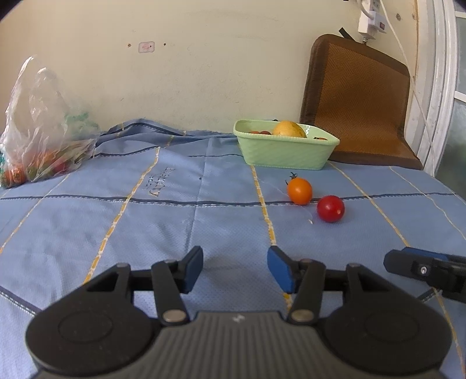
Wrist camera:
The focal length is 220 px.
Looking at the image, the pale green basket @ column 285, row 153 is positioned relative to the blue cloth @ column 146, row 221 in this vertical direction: up.
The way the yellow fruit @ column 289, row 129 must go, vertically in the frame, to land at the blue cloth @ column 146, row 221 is down.
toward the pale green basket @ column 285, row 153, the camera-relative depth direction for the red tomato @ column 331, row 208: farther
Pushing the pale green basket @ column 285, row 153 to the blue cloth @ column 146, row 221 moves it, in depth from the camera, closer
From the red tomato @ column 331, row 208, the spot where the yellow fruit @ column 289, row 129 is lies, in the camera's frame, 0.8 centimetres left, 12.4 centimetres up and 13.4 centimetres forward.
